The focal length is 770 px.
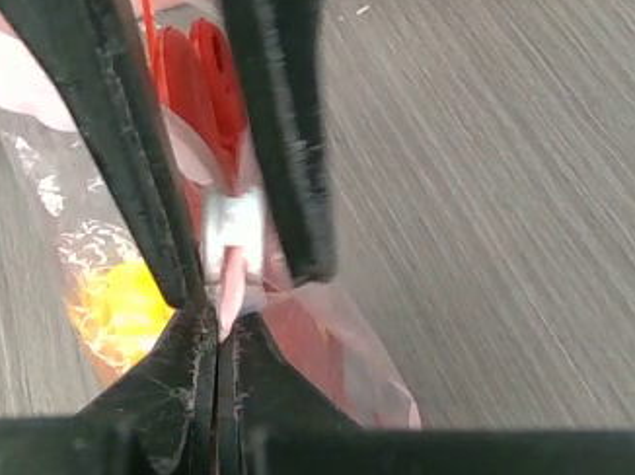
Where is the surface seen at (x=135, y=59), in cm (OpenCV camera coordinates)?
(-2.3, -2.2, 9.3)

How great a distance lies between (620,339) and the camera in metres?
0.42

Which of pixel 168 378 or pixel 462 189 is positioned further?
pixel 462 189

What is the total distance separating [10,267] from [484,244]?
298mm

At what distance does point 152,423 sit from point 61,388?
382mm

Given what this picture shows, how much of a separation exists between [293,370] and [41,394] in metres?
0.37

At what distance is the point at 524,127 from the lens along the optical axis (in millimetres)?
499

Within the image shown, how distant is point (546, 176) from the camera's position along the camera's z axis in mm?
479

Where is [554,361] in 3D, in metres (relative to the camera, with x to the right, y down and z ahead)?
(0.124, 0.066, 0.421)

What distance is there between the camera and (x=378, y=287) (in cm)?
45.2

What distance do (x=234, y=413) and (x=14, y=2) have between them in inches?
2.14

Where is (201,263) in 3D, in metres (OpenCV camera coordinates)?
(-0.018, 0.004, 0.117)

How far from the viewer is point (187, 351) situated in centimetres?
10.9

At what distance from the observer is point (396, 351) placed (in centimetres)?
43.1

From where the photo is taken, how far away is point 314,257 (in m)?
0.11

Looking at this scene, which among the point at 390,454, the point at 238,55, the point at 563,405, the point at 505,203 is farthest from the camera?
the point at 505,203

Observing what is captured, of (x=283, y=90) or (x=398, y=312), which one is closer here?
(x=283, y=90)

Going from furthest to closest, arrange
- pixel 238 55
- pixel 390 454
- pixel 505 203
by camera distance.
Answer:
pixel 505 203 > pixel 238 55 > pixel 390 454

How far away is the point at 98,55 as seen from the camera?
9.0cm

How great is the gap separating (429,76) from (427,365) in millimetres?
206

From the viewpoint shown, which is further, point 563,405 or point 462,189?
point 462,189

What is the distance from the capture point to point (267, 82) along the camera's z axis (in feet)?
0.32

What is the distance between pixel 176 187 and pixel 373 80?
17.33 inches
